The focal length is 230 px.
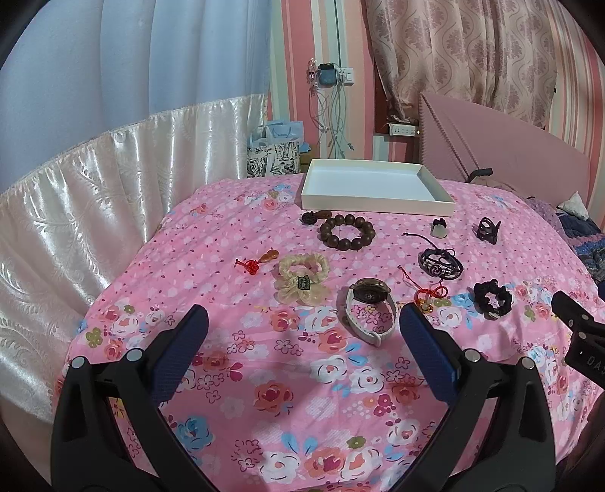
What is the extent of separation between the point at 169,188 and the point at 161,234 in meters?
0.15

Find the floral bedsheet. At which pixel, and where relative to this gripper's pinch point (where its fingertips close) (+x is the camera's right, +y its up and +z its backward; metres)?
[287,385], offset (-0.014, -0.105, -0.065)

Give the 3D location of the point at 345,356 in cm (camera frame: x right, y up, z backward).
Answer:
(4.5, -12.0, -21.9)

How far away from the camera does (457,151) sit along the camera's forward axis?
970mm

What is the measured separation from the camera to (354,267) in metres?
0.33

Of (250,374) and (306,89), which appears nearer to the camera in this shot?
(250,374)

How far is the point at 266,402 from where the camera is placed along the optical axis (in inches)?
7.12

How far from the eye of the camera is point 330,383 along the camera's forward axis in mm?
195

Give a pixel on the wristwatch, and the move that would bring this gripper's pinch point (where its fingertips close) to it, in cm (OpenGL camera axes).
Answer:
[368,309], offset (8.1, -4.8, -13.9)

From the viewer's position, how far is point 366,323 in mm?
253

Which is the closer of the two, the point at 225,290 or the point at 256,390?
the point at 256,390

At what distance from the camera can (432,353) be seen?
0.231 ft

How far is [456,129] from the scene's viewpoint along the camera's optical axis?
925mm

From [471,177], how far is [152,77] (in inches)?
55.62

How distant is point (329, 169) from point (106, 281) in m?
0.61

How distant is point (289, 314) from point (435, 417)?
0.669 ft

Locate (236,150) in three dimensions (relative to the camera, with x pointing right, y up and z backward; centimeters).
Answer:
(-20.6, 28.3, -67.7)

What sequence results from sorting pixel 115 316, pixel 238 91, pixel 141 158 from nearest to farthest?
pixel 115 316 → pixel 141 158 → pixel 238 91

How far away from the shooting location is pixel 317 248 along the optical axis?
0.37 meters
